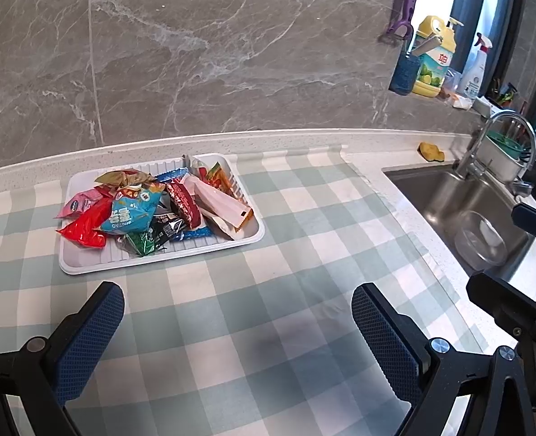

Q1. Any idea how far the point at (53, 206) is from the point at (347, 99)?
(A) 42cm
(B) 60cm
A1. B

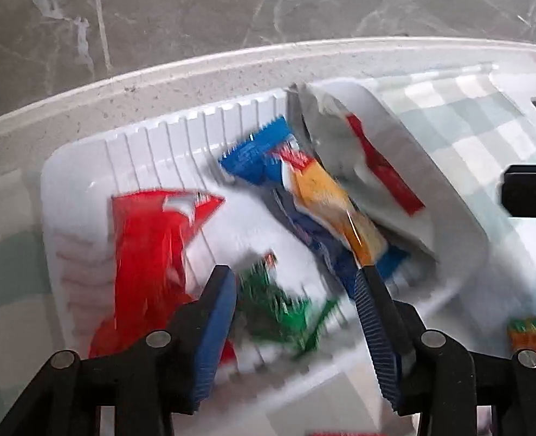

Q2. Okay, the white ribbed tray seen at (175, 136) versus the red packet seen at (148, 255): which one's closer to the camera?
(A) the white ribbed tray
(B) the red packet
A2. B

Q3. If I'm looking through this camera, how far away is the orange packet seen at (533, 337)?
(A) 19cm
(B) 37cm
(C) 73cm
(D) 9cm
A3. A

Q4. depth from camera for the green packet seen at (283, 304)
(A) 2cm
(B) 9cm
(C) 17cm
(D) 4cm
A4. C

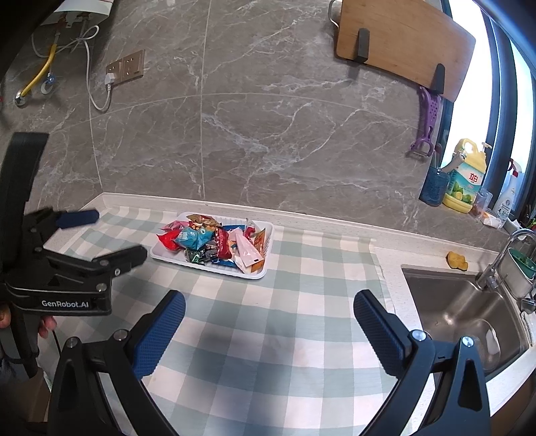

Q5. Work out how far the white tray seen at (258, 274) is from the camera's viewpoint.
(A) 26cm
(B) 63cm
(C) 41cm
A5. C

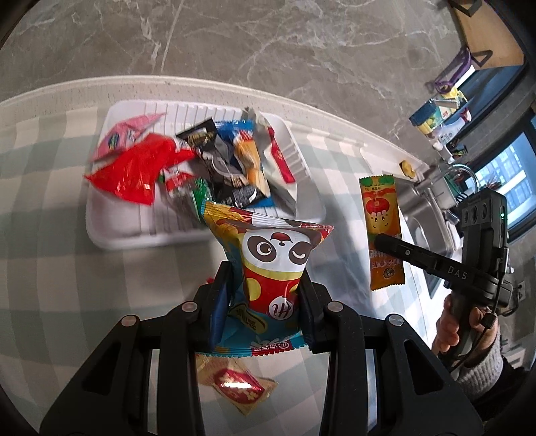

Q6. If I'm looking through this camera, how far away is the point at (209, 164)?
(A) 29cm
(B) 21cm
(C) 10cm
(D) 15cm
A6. B

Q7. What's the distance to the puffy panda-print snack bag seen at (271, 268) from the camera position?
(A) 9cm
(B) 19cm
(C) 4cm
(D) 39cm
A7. A

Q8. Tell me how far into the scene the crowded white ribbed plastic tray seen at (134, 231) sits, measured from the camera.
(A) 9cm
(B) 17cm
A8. B

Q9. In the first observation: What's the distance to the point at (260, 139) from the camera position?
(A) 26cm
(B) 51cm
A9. B

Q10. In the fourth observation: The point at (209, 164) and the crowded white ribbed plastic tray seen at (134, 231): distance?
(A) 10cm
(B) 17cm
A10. A

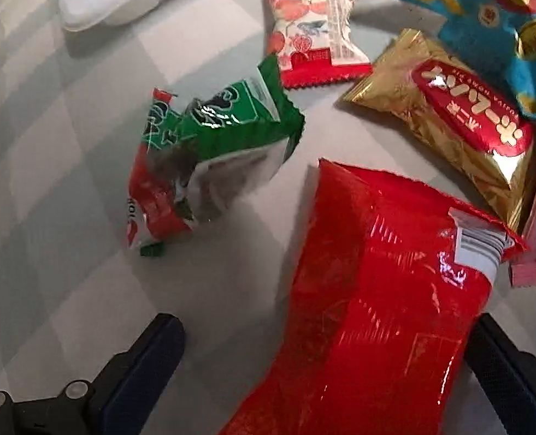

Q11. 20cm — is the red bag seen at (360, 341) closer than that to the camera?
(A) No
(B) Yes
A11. B

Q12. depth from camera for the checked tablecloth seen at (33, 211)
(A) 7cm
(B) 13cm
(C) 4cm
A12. B

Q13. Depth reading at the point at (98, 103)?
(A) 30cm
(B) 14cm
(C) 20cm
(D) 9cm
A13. B

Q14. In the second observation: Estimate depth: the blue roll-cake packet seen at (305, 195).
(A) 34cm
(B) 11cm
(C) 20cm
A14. C

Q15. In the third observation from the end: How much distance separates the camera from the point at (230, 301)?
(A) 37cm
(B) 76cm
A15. A

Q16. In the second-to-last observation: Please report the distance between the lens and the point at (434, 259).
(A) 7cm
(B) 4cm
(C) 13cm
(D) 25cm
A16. C

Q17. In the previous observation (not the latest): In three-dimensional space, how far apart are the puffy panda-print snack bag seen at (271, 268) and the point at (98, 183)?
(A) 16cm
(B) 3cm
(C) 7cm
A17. A

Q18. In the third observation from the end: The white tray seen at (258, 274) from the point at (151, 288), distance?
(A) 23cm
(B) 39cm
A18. A

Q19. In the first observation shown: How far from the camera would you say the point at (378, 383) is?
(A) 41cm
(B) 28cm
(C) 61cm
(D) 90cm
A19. B

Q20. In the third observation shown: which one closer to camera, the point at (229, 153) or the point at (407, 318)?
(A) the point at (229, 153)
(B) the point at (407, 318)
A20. B

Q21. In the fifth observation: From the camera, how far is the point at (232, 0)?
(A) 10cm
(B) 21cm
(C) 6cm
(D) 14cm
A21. D

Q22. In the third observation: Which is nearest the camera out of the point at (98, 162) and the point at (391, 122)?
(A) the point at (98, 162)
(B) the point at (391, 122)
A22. B

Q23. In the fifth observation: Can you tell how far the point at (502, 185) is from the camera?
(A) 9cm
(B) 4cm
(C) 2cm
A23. A

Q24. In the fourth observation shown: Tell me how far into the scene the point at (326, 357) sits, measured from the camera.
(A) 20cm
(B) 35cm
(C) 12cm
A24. A

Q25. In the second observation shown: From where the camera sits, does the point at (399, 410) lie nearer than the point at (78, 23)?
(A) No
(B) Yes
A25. B

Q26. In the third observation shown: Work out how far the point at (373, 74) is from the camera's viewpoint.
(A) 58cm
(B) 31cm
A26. B

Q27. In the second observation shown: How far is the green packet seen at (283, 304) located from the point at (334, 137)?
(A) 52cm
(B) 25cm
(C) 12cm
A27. C

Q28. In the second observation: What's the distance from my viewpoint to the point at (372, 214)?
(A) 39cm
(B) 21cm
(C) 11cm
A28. B

